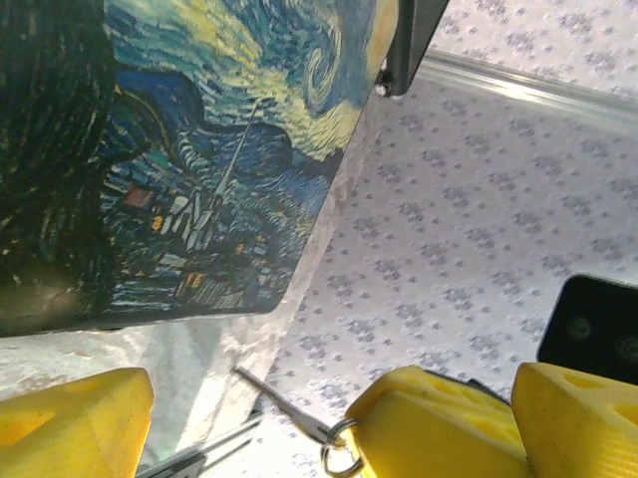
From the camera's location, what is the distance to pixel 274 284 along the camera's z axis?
0.19 metres

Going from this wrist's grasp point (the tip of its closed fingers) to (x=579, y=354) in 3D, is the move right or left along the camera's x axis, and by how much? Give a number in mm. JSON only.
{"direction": "right", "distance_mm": 95}

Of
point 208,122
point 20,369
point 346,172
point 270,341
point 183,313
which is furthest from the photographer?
point 346,172

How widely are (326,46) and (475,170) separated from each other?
0.65 m

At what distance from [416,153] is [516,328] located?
35.7 centimetres

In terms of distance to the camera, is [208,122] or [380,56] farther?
[380,56]

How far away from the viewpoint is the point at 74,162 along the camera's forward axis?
68mm

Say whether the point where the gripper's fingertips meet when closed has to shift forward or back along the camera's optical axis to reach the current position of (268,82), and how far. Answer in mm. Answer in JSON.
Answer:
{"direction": "forward", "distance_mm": 22}

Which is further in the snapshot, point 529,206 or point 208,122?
point 529,206

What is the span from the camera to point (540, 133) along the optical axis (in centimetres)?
72.1

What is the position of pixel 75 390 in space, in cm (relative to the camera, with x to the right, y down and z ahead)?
(-5.0, 3.0, 7.8)

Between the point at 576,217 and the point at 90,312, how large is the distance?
0.77 metres

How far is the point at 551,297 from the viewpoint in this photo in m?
0.64

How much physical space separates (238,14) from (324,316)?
2.046 feet

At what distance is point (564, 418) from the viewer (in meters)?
0.07

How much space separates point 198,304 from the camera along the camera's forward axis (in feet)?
0.41

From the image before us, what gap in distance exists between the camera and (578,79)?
2.244 ft

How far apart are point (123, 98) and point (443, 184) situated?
704 mm

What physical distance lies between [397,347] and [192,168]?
0.61 m

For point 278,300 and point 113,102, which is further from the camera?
point 278,300

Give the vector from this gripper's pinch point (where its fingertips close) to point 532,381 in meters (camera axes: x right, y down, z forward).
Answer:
(0.044, -0.004, -0.009)

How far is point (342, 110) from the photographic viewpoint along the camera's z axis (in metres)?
0.18

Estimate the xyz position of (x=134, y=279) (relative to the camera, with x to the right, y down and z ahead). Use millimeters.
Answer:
(-45, 9, 93)

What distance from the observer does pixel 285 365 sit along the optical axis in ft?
2.20

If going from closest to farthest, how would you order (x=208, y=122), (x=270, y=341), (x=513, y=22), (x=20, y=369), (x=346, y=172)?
1. (x=208, y=122)
2. (x=20, y=369)
3. (x=270, y=341)
4. (x=346, y=172)
5. (x=513, y=22)

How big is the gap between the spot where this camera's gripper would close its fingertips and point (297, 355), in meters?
0.61

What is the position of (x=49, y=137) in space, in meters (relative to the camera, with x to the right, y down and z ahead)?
(-0.044, -0.016, 0.062)
